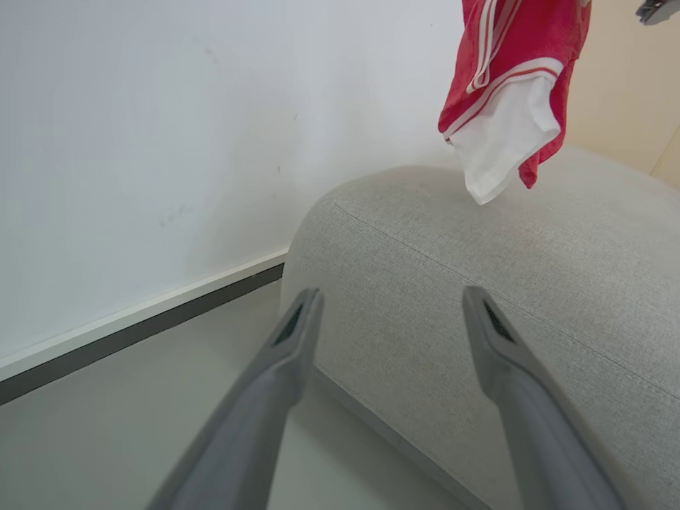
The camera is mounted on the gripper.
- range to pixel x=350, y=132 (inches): 29.5
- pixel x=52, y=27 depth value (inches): 14.0
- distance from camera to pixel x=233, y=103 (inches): 20.9
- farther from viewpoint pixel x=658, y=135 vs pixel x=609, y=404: pixel x=658, y=135
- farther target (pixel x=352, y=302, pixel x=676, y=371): pixel x=352, y=302
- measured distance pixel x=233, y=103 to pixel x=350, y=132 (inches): 11.2
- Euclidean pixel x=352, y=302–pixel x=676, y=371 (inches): 12.1
